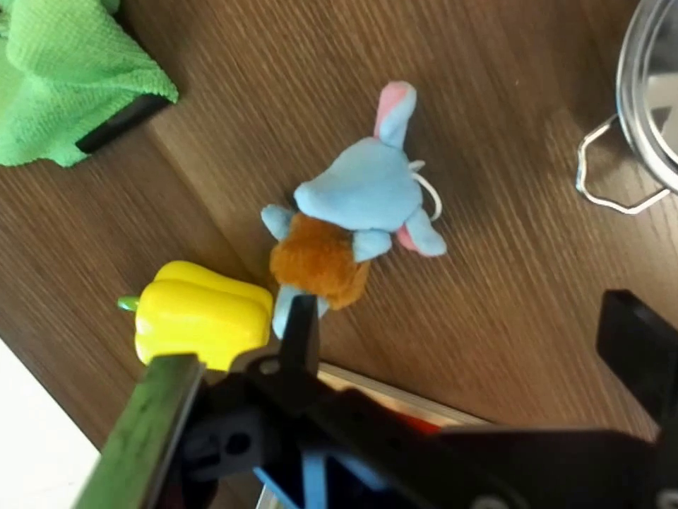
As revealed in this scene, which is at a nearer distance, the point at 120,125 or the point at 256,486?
the point at 120,125

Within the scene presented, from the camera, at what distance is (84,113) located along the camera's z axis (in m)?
0.23

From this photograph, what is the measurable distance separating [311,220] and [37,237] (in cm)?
16.1

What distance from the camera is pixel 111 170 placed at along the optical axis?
0.26 metres

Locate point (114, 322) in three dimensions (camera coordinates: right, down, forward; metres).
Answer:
(-0.123, 0.037, 0.295)

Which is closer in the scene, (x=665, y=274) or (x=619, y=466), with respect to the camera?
(x=619, y=466)

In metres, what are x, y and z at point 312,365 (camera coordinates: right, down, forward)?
(-0.007, 0.030, 0.138)

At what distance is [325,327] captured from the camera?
266mm

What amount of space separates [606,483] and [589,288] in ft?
0.53

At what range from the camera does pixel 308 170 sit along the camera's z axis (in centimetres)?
23.5

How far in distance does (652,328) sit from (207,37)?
0.20m

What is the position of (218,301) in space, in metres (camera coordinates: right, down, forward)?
(-0.054, 0.021, 0.237)

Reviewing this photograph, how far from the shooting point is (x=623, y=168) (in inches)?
7.94

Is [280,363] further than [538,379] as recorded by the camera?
No

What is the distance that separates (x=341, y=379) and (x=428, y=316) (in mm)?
57

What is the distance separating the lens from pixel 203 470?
0.11m

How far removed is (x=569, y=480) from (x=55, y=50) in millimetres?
214

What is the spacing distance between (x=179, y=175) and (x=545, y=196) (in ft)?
0.55

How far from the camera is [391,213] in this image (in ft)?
0.66

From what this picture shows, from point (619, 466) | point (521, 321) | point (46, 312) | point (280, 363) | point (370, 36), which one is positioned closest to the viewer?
point (619, 466)

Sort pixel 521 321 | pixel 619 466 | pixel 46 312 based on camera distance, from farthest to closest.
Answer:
pixel 46 312, pixel 521 321, pixel 619 466

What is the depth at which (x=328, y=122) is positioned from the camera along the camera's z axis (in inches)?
8.82

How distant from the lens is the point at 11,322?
312 millimetres
